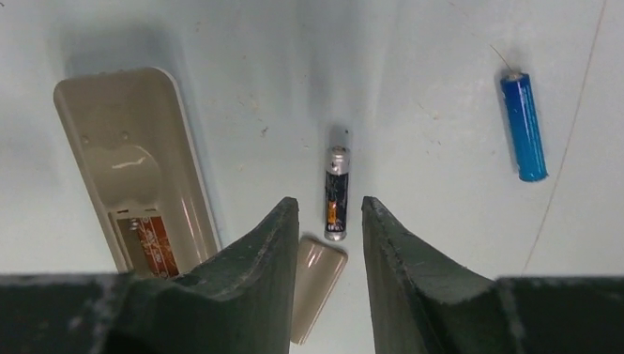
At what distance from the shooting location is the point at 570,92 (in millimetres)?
149

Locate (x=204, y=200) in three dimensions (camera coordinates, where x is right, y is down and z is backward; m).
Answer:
(-0.048, 0.010, -0.185)

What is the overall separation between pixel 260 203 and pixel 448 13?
11.3 cm

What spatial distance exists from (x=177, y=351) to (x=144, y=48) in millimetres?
153

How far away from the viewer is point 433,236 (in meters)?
0.184

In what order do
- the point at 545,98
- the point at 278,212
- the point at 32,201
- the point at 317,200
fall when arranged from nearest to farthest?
the point at 278,212 < the point at 545,98 < the point at 317,200 < the point at 32,201

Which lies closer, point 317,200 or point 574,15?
point 574,15

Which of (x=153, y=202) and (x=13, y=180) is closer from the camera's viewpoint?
(x=153, y=202)

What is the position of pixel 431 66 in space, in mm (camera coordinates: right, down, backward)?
(46, -43, -153)

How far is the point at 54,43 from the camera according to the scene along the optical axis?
17.1 cm

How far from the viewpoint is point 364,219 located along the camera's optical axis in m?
0.135

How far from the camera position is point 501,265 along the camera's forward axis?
0.185 m

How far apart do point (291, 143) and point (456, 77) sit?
73 mm

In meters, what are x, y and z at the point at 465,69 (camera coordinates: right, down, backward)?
(0.060, -0.042, -0.151)

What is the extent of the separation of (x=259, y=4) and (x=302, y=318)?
14.8 centimetres

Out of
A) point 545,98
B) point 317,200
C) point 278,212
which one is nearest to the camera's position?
point 278,212

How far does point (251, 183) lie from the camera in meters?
0.185

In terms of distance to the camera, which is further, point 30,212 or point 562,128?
point 30,212

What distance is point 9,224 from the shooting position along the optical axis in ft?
0.704

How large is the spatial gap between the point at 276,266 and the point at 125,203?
0.361 ft

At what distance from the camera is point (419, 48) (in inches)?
5.94

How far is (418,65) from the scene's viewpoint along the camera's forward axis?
153mm

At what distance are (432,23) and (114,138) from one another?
0.130 meters
